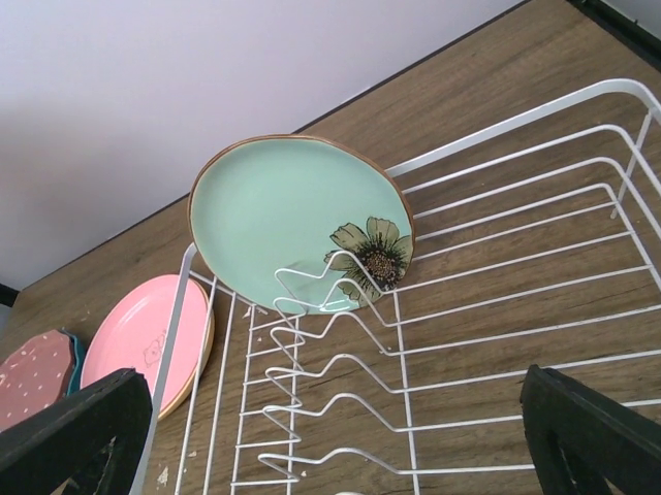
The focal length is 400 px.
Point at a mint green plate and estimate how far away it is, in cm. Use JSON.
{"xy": [279, 201], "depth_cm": 34.4}
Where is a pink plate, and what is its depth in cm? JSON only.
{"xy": [129, 339], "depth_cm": 54.7}
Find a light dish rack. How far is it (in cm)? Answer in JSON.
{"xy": [274, 459], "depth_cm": 37.5}
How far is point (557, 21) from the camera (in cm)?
48.7
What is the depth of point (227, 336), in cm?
46.5
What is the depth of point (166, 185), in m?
0.732
